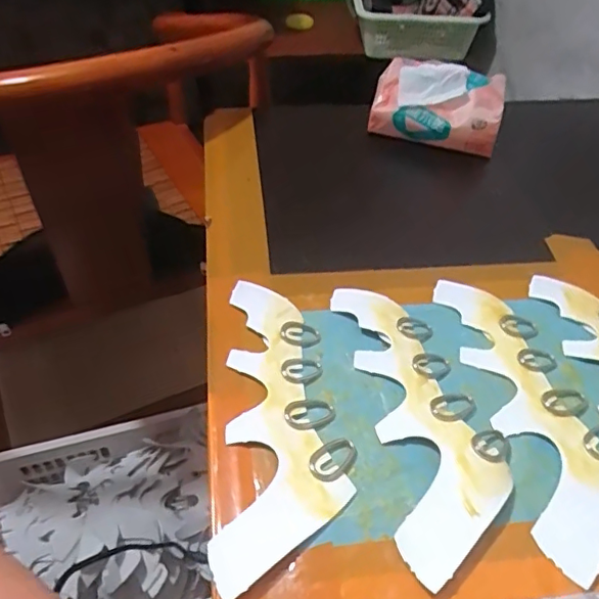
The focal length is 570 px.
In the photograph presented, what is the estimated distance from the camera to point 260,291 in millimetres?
442

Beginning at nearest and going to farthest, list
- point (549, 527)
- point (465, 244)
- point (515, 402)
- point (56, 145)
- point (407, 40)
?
1. point (549, 527)
2. point (515, 402)
3. point (465, 244)
4. point (56, 145)
5. point (407, 40)

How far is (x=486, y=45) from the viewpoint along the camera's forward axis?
1242 millimetres

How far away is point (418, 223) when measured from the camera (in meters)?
0.676

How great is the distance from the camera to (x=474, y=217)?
606 mm

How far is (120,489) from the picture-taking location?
84.2 cm

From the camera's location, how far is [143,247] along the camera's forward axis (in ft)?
3.181

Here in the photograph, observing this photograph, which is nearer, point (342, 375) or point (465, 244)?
point (342, 375)

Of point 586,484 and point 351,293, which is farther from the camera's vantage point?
point 351,293

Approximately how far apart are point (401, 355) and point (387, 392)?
3.1cm

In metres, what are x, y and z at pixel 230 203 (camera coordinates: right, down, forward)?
(-0.063, -0.088, 0.524)

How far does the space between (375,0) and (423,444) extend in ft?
4.306

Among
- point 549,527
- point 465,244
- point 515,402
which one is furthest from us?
point 465,244

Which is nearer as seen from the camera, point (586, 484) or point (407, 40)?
point (586, 484)

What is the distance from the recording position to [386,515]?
32.9 centimetres

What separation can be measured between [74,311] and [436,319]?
2.086 feet

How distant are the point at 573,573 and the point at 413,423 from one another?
117 mm

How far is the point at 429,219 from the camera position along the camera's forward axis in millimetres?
661

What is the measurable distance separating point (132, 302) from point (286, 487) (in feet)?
2.072

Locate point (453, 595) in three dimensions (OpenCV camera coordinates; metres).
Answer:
(0.080, 0.155, 0.299)

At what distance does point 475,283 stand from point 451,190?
197 mm

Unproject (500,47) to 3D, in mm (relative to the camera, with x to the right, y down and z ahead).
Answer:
(443, -556, 1259)

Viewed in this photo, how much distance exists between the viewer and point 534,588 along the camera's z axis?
0.302 meters
